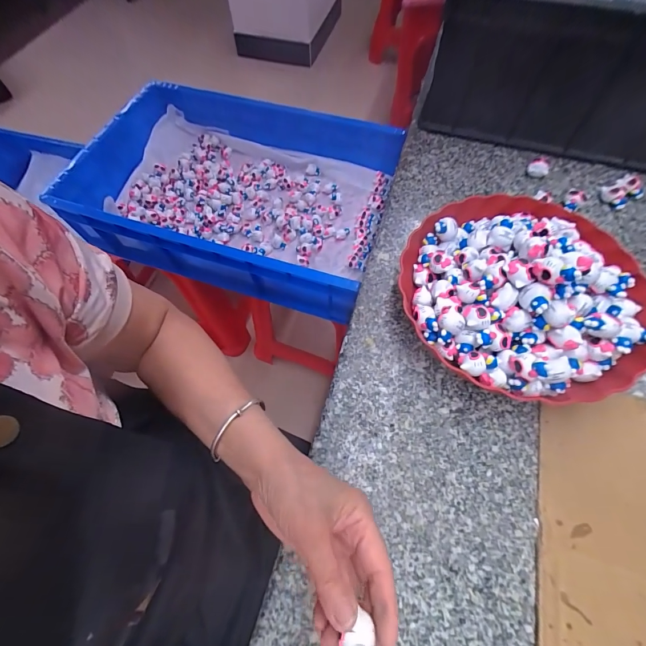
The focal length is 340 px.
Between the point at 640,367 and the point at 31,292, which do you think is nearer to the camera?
the point at 31,292

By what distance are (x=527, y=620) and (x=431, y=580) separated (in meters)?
0.075

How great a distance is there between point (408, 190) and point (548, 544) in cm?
41.9

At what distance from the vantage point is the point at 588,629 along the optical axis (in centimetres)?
25.6

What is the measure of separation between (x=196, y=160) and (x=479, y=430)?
0.852 meters

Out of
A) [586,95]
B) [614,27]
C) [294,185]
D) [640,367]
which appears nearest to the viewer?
[640,367]

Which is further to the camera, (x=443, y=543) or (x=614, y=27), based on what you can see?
(x=614, y=27)

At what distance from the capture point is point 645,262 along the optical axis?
411 mm

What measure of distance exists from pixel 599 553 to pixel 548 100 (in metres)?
0.510

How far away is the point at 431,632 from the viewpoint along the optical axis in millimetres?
262

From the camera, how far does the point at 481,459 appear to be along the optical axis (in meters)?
0.317

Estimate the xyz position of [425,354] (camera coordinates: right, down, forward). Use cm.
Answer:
(11.0, 3.3, 36.5)

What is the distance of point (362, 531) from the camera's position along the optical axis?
23.5 centimetres

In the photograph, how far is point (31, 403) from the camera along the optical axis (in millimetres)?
185

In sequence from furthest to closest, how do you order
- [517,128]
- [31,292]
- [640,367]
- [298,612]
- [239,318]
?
[239,318] > [517,128] > [640,367] > [298,612] > [31,292]

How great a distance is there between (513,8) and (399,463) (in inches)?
19.95

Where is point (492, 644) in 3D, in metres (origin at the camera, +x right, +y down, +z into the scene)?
(0.129, 0.245, 0.259)

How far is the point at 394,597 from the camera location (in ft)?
0.715

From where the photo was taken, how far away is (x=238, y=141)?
2.707 ft

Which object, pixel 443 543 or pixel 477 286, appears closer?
pixel 443 543

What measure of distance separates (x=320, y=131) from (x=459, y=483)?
724 mm

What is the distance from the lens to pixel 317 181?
762mm

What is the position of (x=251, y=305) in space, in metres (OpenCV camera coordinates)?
(-0.233, -0.059, 1.105)
